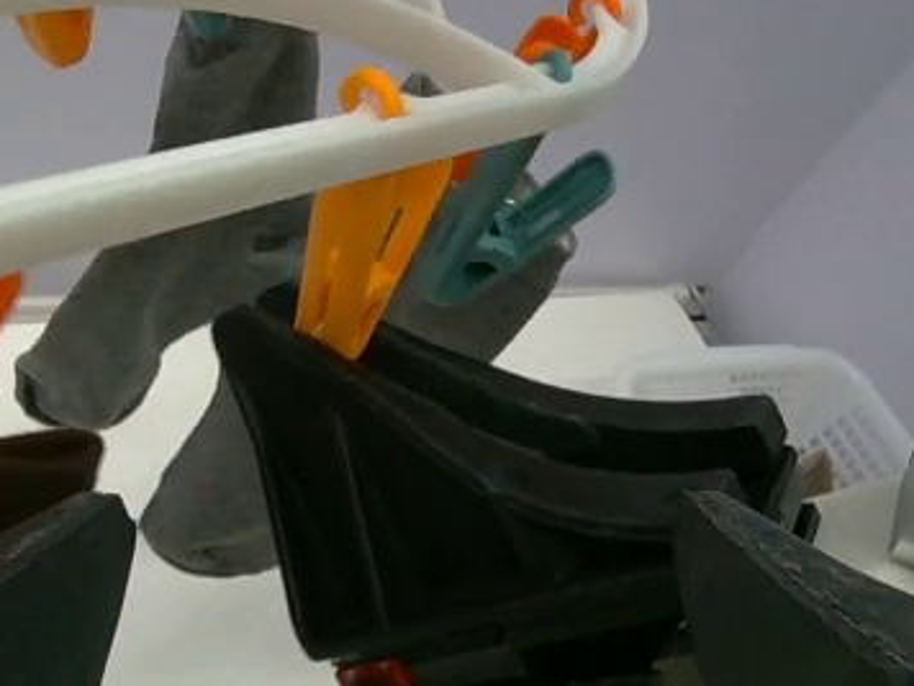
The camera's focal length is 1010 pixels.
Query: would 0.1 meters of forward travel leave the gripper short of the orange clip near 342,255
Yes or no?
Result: No.
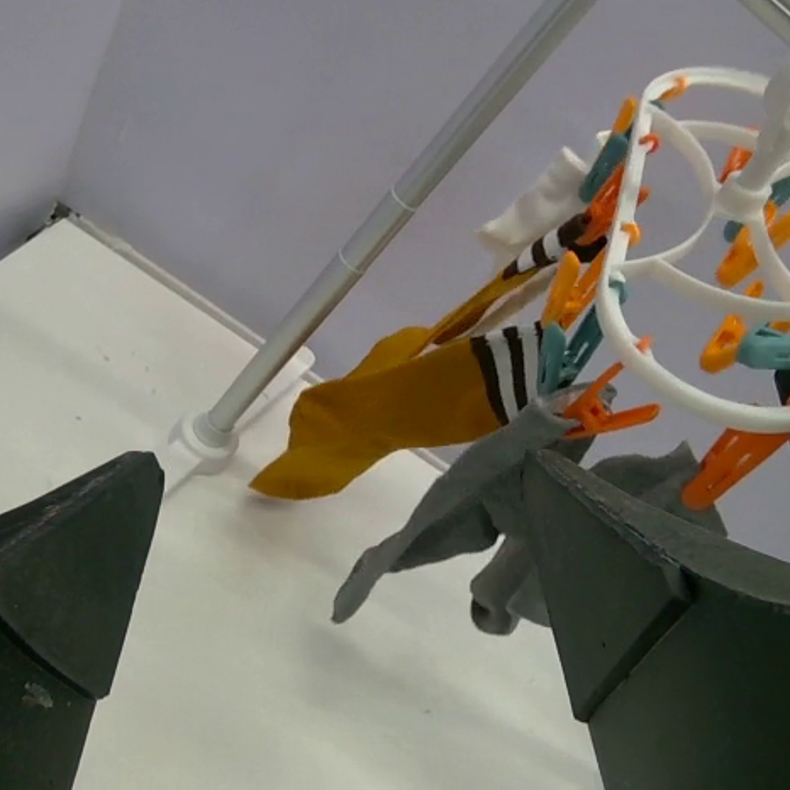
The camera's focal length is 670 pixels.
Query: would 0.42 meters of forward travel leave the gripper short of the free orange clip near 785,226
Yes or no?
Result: No.
